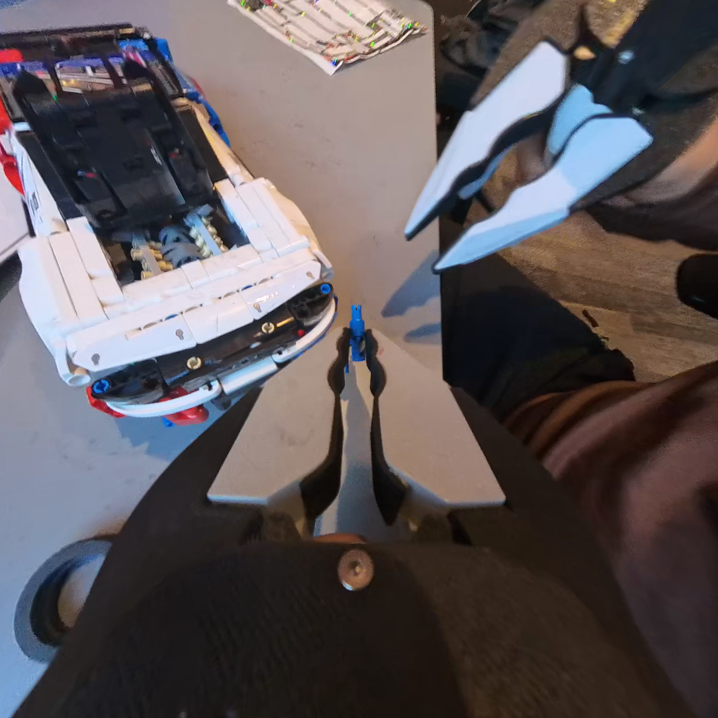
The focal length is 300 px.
Which of these is closer to the viewer: the loose black tyre at (50, 598) or the spot at pixel (714, 481)? Answer in a sentence. -> It looks like the loose black tyre at (50, 598) is nearer.
How far from the camera would you say the small blue lego pin at (356, 330) is? Roughly is fine. Tell me briefly. -> Roughly 6 inches from the viewpoint.
camera to the printed sheet at (330, 31) distance pls
Roughly is fine. Tell me briefly. -> Roughly 14 inches.
the spot at pixel (347, 30) further than 30 inches from cam
(Y/N) -> N
What depth does the camera see the spot at pixel (370, 357) at? Roughly is fine. Answer in a sentence. -> It's roughly 5 inches from the lens.
State how much farther from the camera the spot at pixel (366, 537) is than the spot at pixel (485, 501). Roughly is fine. Answer in a sentence. -> The spot at pixel (366, 537) is 4 inches farther back.
What's the spatial distance between the printed sheet at (330, 31) and the loose black tyre at (50, 598)? Roughly is fine. Tell me briefly. -> Close to 22 inches.
What's the camera depth reading for the spot at pixel (414, 476)? Roughly is fine. Tell me briefly. -> Approximately 3 inches.
